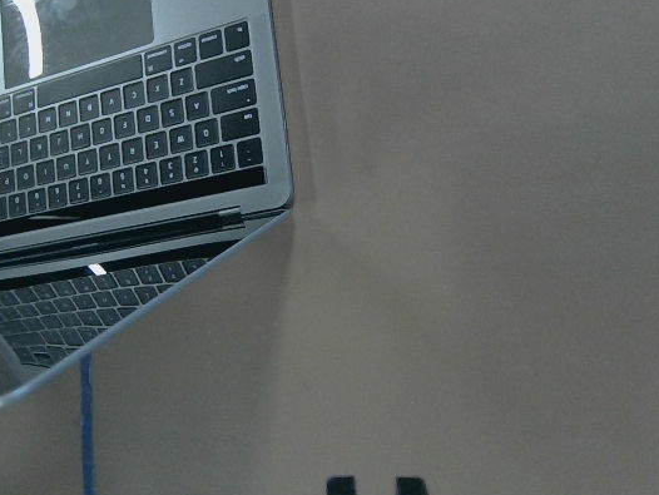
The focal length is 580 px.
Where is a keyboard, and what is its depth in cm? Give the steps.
Position in the image: (149, 128)
Edges: (83, 70), (112, 214)
Size in pixels = √((112 - 83)² + (214 - 70)²) = 147 px
Real size ≈ 10.5 cm
Depth = focal length × real size / size in pixels = 580 × 10.5 / 147 = 41.4 cm
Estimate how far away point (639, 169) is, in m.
0.280
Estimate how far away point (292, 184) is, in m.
0.341
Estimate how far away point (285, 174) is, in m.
0.338
